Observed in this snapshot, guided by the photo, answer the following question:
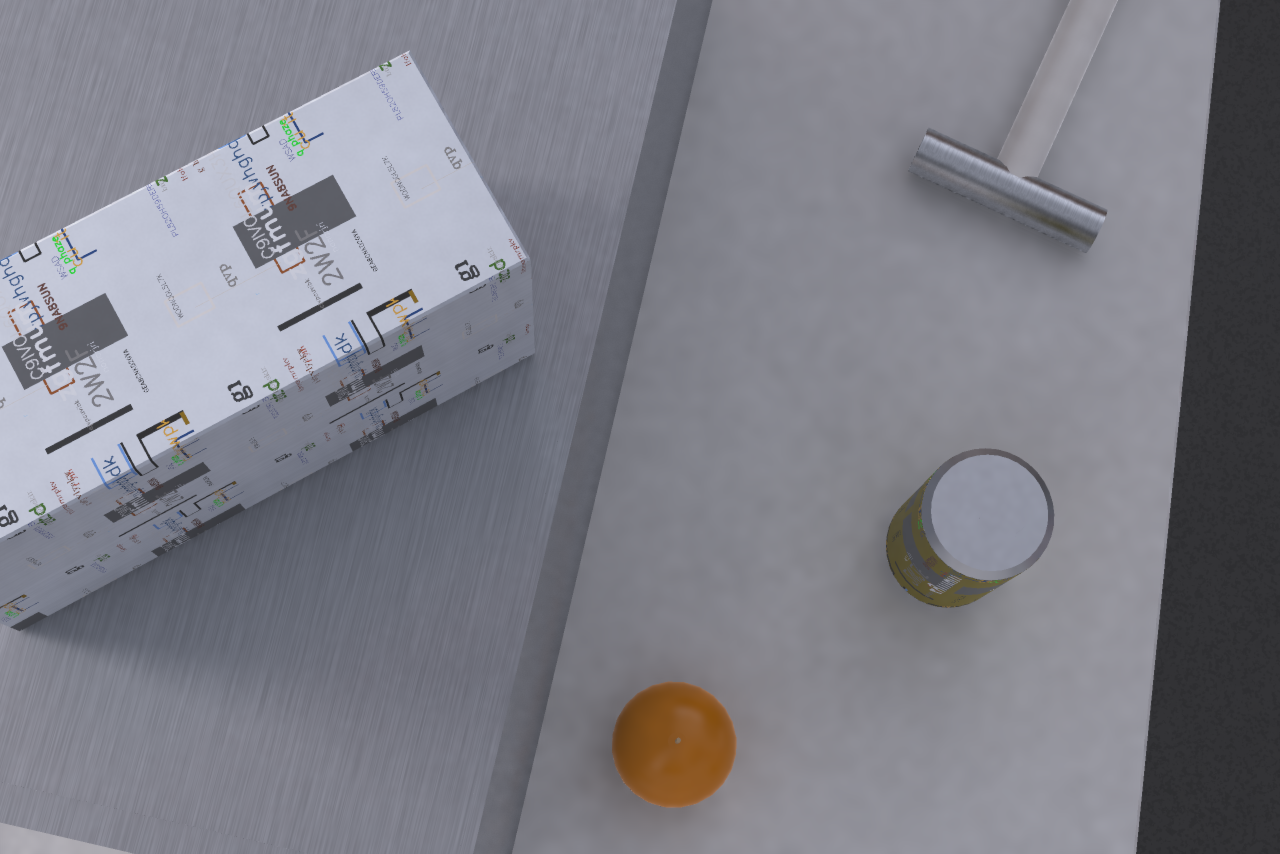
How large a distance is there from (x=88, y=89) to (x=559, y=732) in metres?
0.559

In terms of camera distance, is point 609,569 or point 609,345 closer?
point 609,345

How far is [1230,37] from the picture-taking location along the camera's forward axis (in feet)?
6.265

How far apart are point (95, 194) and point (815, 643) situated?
1.941 ft

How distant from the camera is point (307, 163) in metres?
0.529

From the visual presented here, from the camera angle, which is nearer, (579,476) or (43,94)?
(43,94)

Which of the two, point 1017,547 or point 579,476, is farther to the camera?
point 1017,547

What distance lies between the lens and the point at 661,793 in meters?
1.060

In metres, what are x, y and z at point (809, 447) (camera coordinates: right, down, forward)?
(0.094, 0.011, 1.149)

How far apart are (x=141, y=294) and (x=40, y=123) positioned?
0.141m

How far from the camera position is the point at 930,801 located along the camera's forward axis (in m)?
1.112

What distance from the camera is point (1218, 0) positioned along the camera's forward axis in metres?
1.213

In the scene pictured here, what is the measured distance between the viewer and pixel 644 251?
96.7cm

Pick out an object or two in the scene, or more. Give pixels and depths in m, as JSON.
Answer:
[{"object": "can", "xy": [970, 528], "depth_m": 1.019}]

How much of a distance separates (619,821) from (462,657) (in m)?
0.519

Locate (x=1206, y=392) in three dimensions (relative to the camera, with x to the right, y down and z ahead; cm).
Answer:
(50.2, -3.1, 184.0)

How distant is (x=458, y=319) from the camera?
543 millimetres

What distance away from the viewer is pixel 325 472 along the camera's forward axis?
61.5cm
